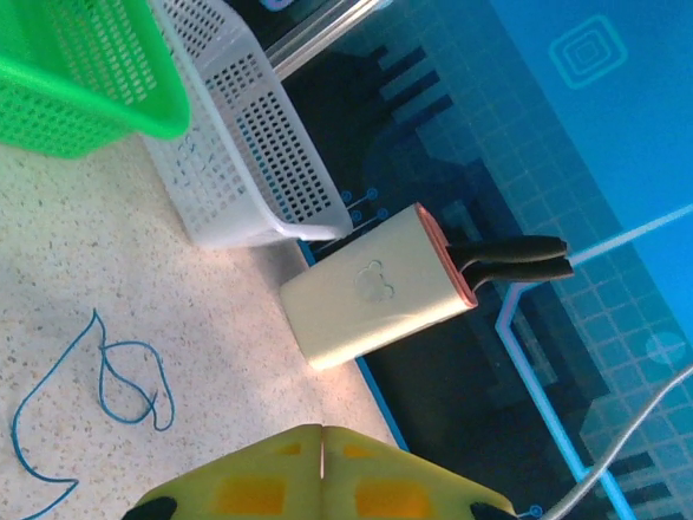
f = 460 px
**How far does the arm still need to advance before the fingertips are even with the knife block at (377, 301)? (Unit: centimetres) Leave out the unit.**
39

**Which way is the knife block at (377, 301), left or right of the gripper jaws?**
right

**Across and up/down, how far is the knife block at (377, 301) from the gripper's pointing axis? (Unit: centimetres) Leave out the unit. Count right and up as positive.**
(6, -18)

